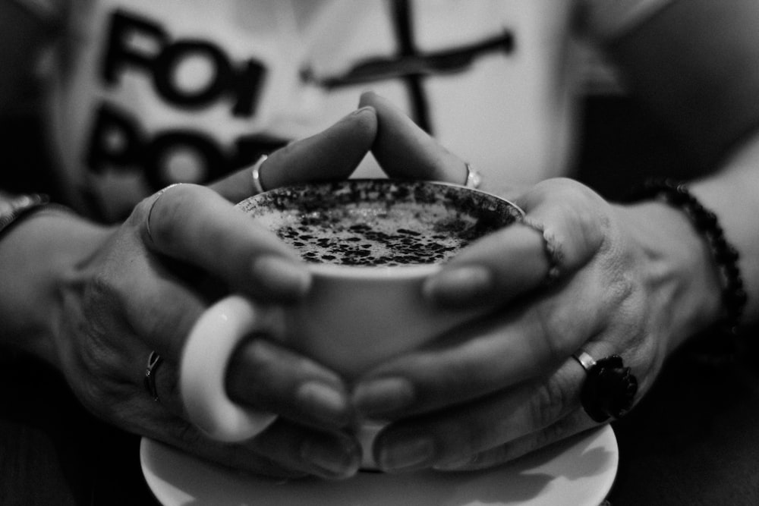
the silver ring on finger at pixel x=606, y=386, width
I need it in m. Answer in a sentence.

To fit around the silver ring on finger at pixel x=606, y=386, the fingers should spread 0.022 m.

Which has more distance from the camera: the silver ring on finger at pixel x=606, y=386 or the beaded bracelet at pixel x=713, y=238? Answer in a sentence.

For the beaded bracelet at pixel x=713, y=238 versus the silver ring on finger at pixel x=606, y=386, the deeper object is the beaded bracelet.

